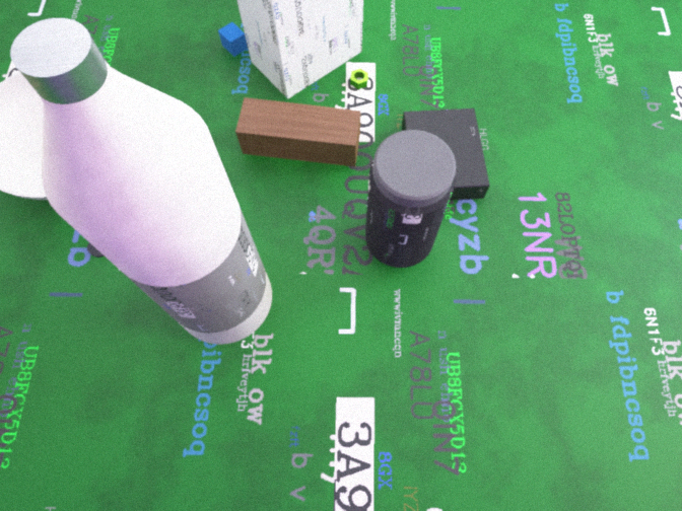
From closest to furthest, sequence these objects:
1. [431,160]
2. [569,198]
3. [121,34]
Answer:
[431,160], [569,198], [121,34]

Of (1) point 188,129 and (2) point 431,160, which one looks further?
(2) point 431,160

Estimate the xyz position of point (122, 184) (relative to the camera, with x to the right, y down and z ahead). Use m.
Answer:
(-0.101, -0.033, 0.250)

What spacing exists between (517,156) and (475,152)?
2.39 inches

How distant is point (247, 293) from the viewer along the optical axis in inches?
16.22

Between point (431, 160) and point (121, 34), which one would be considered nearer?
point (431, 160)

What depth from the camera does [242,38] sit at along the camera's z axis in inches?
23.52

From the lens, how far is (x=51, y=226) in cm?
52.9

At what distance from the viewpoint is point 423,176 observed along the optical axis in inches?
15.29

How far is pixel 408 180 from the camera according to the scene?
0.39m

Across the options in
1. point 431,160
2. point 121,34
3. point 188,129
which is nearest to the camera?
point 188,129

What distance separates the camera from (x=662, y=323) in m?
0.48

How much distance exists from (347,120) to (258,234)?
145 mm

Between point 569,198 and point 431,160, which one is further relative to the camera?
point 569,198

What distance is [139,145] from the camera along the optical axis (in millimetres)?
245

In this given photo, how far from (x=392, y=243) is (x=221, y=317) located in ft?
0.51

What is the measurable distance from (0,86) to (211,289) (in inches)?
14.30

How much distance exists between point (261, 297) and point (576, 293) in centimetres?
29.6

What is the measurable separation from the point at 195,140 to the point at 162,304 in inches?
6.04

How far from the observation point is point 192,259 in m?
0.31

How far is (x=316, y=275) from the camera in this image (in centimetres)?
50.5

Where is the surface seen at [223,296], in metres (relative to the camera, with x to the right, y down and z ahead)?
(-0.084, 0.029, 0.382)

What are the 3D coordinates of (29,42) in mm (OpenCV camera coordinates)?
(-121, -83, 212)
